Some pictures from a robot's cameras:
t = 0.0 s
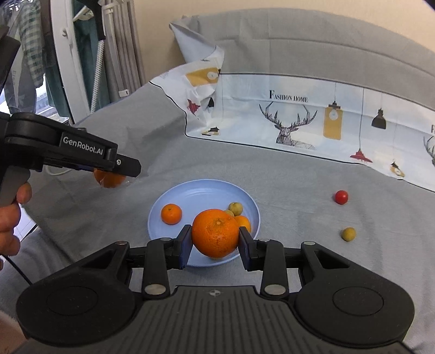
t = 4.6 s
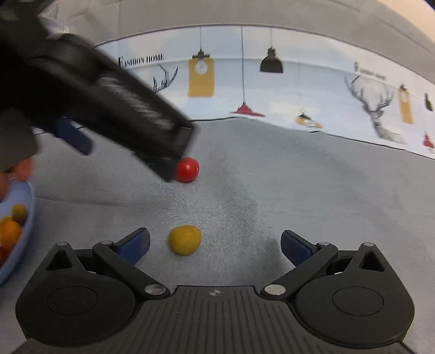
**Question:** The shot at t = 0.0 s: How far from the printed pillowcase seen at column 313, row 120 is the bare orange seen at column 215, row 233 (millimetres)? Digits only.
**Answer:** 608

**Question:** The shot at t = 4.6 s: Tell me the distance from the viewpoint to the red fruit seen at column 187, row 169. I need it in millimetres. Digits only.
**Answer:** 228

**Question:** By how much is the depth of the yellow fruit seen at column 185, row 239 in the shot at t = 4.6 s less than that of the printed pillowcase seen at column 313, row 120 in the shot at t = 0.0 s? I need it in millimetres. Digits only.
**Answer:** 428

